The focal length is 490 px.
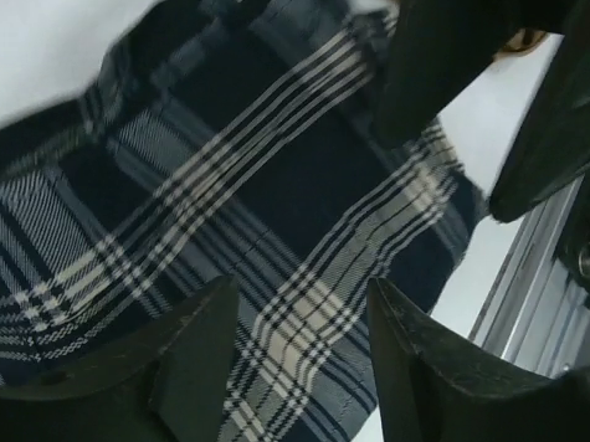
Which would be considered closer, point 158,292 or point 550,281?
point 158,292

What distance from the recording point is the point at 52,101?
219 mm

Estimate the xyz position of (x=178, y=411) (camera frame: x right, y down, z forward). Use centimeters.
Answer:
(-2.2, 3.5, 9.0)

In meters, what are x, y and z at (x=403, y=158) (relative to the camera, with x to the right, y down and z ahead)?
(0.061, -0.035, 0.271)

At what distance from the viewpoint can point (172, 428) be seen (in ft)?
0.282

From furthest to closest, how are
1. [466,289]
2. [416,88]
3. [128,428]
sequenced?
[466,289], [416,88], [128,428]

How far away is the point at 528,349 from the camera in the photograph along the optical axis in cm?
39.3

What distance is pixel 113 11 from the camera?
0.790 ft

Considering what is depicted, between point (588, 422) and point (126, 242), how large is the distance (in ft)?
0.614

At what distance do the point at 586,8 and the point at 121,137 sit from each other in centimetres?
16.9

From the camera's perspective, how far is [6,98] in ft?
0.702

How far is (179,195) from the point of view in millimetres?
209

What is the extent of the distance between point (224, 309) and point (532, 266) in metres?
0.354

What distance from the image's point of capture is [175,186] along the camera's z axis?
0.687 feet

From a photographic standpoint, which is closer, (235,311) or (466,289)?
(235,311)

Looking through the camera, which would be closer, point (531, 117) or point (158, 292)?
point (531, 117)

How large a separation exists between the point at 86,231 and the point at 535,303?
363mm

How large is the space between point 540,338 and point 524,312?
0.032 metres

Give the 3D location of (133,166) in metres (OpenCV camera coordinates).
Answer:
(-0.066, -0.022, 0.204)

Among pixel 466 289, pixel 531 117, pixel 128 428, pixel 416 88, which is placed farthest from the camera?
pixel 466 289

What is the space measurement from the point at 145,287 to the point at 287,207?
0.073 meters

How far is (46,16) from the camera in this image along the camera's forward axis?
0.225 metres

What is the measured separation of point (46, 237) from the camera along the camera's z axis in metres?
0.185
